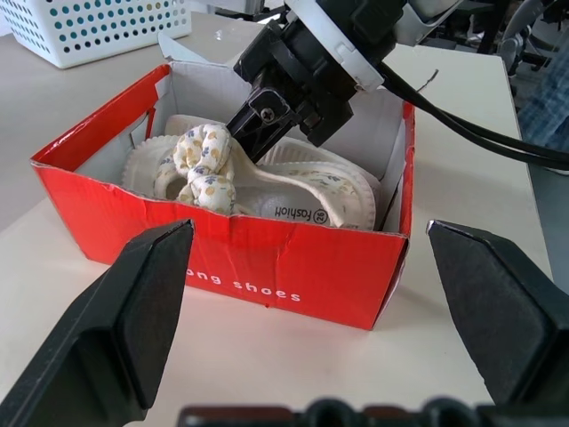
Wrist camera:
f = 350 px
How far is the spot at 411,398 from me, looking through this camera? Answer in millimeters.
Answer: I'd say 160 millimeters.
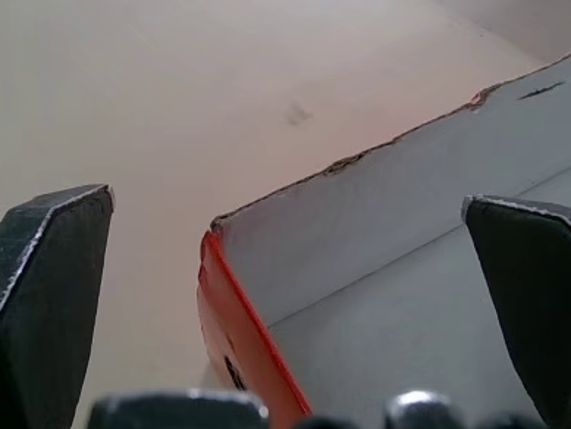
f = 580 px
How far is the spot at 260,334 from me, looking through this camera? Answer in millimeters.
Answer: I'd say 100 millimeters.
